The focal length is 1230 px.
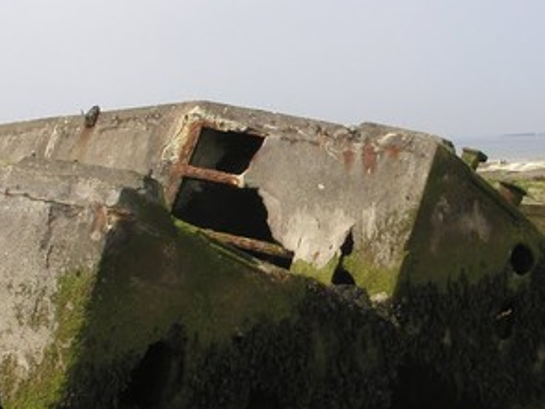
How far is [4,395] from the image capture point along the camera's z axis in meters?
4.63

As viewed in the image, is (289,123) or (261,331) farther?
(289,123)

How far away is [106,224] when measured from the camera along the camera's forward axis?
470 centimetres

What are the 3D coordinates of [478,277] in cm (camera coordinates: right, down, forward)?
(121, 43, 714)

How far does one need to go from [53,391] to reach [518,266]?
375 centimetres

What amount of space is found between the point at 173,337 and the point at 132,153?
10.7 feet

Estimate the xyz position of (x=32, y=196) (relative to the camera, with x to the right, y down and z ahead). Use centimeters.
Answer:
(-93, -3, 480)

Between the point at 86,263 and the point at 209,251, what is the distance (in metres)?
0.56

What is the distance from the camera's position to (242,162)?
25.6ft

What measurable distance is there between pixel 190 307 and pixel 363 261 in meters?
2.06

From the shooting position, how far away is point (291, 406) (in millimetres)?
5343

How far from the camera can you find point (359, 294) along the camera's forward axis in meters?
5.94

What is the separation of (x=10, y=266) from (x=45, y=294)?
0.19m

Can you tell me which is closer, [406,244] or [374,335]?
[374,335]

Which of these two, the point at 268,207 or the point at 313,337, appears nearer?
the point at 313,337

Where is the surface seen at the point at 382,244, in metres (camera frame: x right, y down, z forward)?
(0.61, 0.22, 6.79)

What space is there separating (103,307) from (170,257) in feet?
1.17

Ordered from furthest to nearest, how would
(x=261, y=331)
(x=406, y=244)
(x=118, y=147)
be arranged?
(x=118, y=147), (x=406, y=244), (x=261, y=331)

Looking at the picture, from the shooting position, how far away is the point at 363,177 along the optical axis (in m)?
6.95

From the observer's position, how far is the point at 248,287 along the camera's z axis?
5.16 metres

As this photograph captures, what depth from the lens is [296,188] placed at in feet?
23.5

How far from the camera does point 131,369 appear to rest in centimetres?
475

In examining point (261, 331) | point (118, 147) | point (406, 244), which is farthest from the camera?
point (118, 147)
